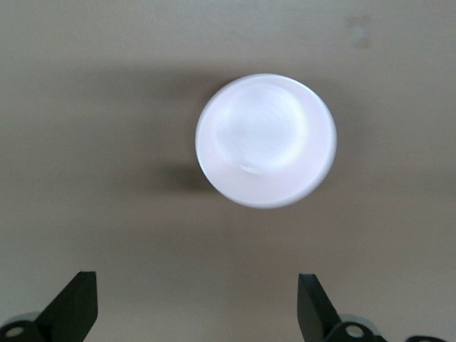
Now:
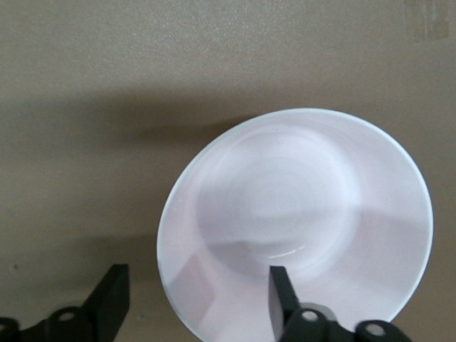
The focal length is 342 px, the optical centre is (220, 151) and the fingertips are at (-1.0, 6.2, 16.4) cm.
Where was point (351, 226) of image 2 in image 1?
[300, 145]
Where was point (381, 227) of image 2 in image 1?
[312, 148]
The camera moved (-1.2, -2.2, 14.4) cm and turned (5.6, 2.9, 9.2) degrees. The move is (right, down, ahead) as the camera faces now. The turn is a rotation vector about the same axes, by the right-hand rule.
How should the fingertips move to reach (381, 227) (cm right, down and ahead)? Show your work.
Same point in image 1: (312, 148)
Lens distortion: small
Corrected for the turn = (312, 148) rotated by (-5.6, -2.9, -9.2) degrees = (295, 168)
Disparity in x = 295 − 381 = -86 px
Pixels from centre = 295 − 220 = 75 px
Depth = (focal length × move right − pixels from centre × move ahead) ÷ disparity = (342 × (-1.2) − 75 × 14.4) ÷ (-86) = (-410.4 − 1080) ÷ (-86) = -1490.4 ÷ (-86) = 17.3 cm
Right of the camera = (x − centre x) × depth ÷ focal length = (381 − 220) × 17.3 ÷ 342 = 8.1 cm
Down from the camera = (y − centre y) × depth ÷ focal length = (227 − 151) × 17.3 ÷ 342 = 3.8 cm
Offset = (right, down, depth) − fingertips = (8.1, 3.8, 17.3) − (-1.0, 6.2, 16.4) = (9.1, -2.4, 0.9) cm
If I closed now, would that point be between the fingertips? no
